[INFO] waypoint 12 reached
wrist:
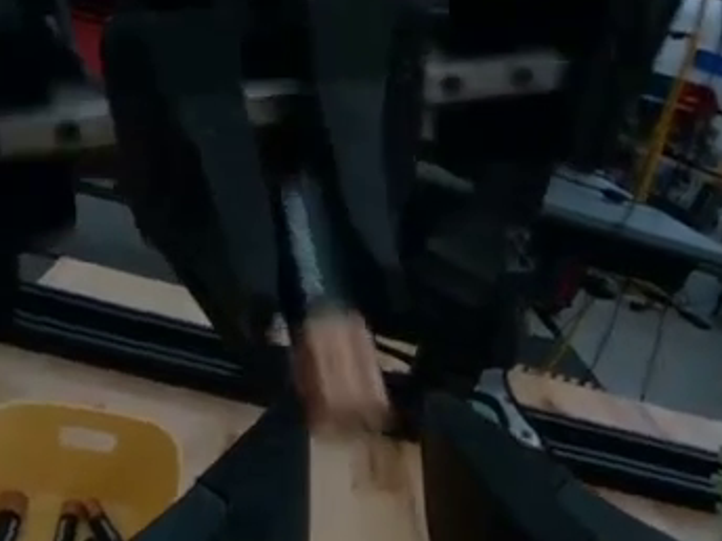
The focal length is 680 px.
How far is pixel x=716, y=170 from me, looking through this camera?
455.8 cm
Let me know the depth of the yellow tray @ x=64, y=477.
35.2 cm
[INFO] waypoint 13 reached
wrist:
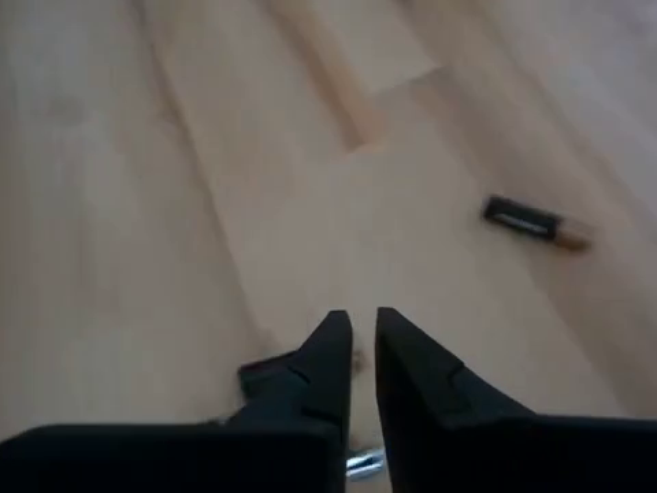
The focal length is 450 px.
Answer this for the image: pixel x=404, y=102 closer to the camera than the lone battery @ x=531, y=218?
No
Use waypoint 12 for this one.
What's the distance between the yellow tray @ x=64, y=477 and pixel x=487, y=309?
29.5 cm
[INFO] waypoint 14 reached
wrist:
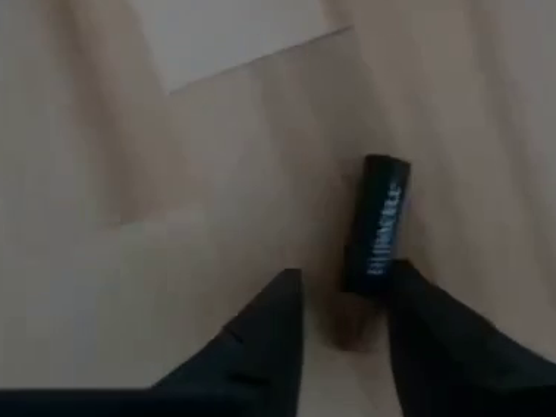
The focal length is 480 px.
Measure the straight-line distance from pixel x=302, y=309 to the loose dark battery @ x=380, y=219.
2.2 cm
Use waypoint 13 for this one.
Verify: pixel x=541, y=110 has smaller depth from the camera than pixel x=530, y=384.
No
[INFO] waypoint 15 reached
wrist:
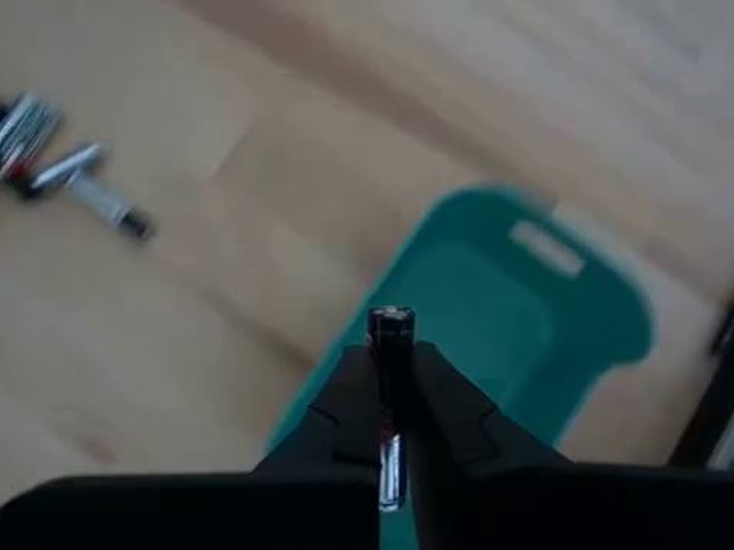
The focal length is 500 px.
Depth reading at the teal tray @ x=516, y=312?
24.8 cm
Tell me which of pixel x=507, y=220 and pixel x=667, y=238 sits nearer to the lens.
Pixel x=507, y=220
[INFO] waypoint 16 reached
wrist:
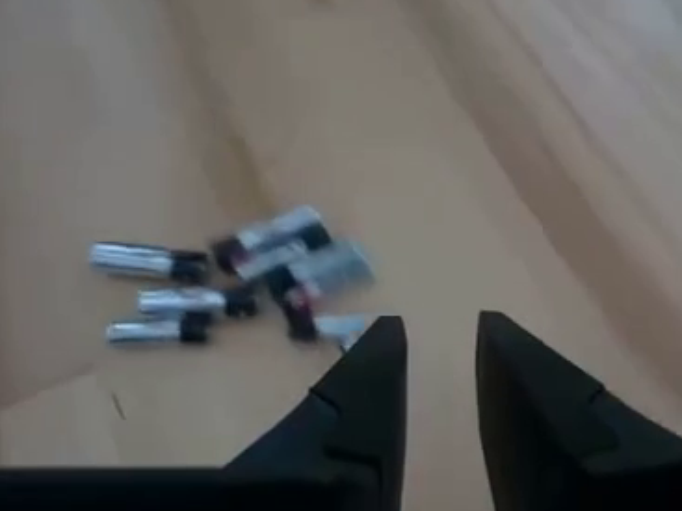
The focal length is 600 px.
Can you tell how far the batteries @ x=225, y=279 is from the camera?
26.8 cm
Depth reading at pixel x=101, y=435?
24.4 cm
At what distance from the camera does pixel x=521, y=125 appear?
29.6 cm
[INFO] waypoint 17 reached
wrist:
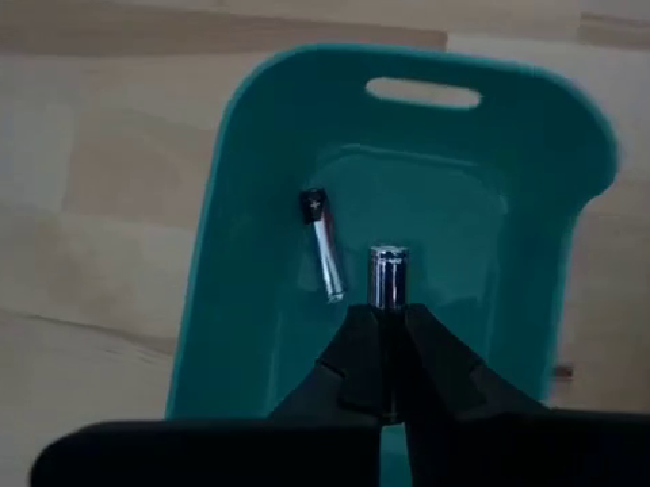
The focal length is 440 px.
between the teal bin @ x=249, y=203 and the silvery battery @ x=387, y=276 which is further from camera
The teal bin
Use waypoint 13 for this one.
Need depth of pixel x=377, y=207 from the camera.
20.3 cm
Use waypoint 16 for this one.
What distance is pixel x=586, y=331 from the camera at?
24.8 cm
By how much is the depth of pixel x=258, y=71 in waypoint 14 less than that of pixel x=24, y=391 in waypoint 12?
35.3 cm
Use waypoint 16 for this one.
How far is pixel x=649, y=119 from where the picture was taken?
29.2 cm
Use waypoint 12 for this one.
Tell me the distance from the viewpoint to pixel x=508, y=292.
48.6 cm
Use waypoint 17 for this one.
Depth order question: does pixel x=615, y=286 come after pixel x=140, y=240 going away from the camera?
No
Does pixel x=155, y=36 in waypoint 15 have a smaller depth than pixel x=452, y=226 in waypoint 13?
No
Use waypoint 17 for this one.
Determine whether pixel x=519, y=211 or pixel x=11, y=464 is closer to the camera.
Pixel x=519, y=211
